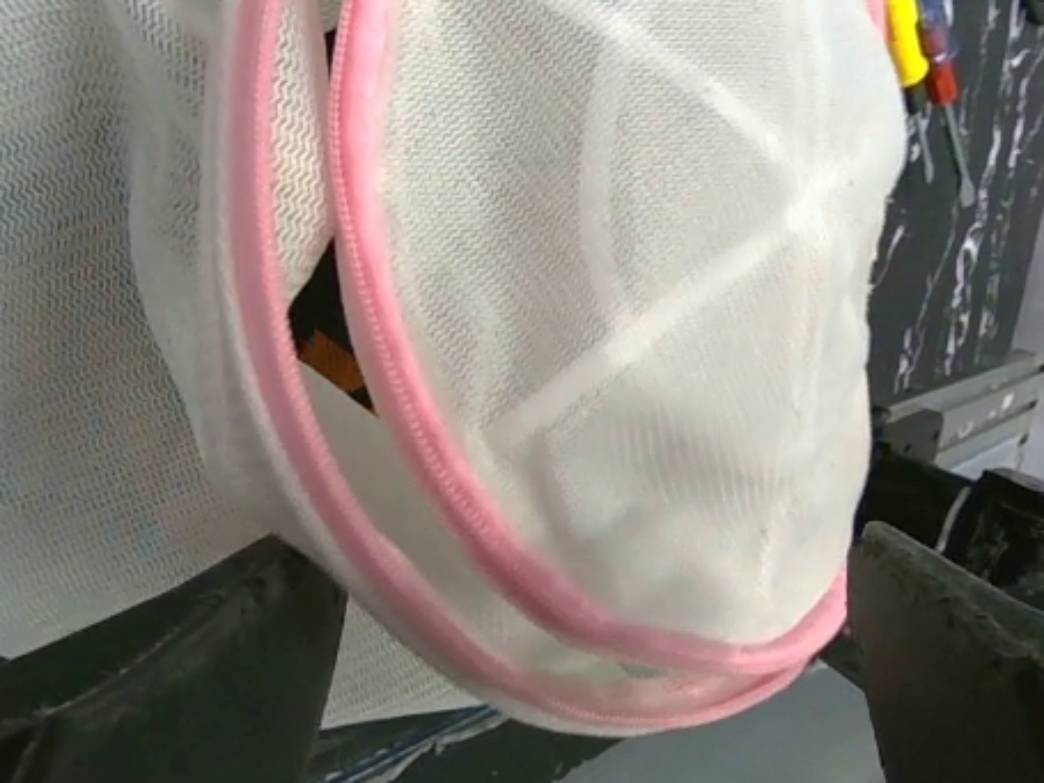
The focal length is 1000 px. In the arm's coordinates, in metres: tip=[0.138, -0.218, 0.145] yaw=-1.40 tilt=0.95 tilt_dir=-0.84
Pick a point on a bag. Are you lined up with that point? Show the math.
Bag: pixel (56, 150)
Going straight down, the gripper lands at: (592, 536)
Gap right in the image ≈ -0.046 m
Gap up in the image ≈ 0.058 m
Image right, in the arm's axes = (cos(yaw), sin(yaw)) = (cos(-1.40), sin(-1.40)) = (0.170, -0.985)
Image up, in the arm's axes = (-sin(yaw), cos(yaw)) = (0.985, 0.170)
Move = gap right × image right + gap up × image up = -0.046 × (0.170, -0.985) + 0.058 × (0.985, 0.170) = (0.049, 0.055) m
New position = tip + move = (0.138, -0.218) + (0.049, 0.055) = (0.187, -0.163) m
Length of the move = √(0.049² + 0.055²) = 0.074 m
Lined up (within 0.02 m)? 0.074 ≥ 0.02, so no
